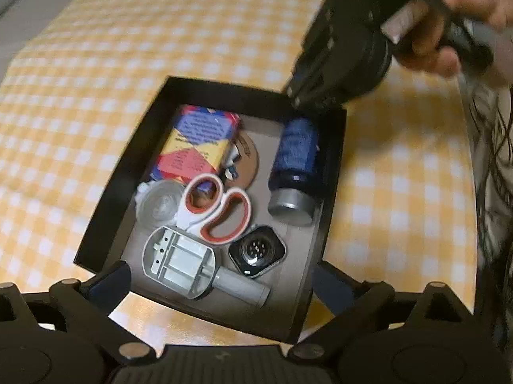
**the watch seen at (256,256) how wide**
44 mm

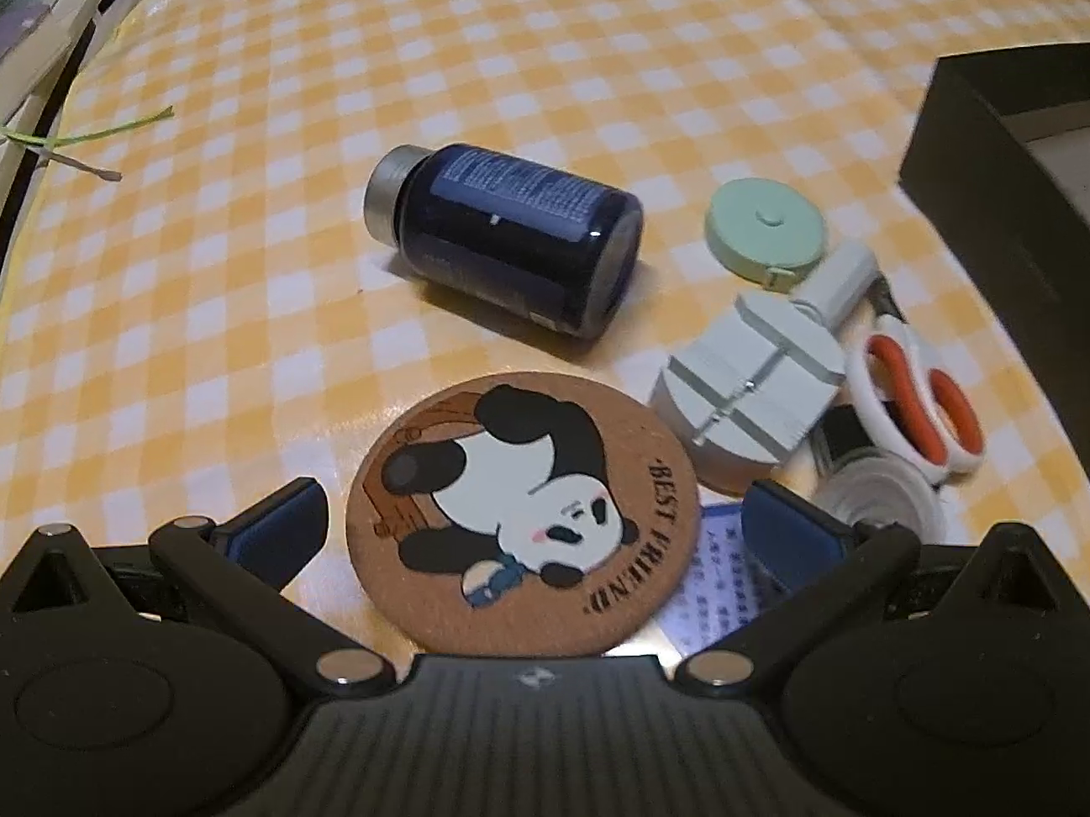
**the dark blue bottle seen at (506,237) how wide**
49 mm

